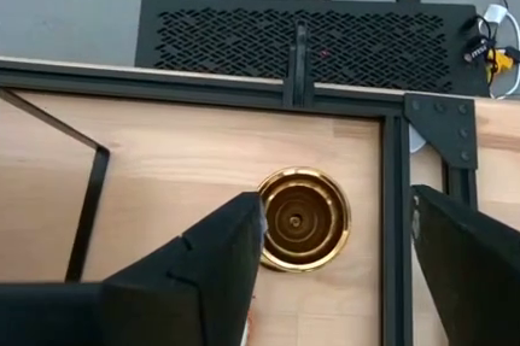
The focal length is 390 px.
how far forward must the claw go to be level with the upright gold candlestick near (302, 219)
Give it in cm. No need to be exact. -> approx. 17 cm
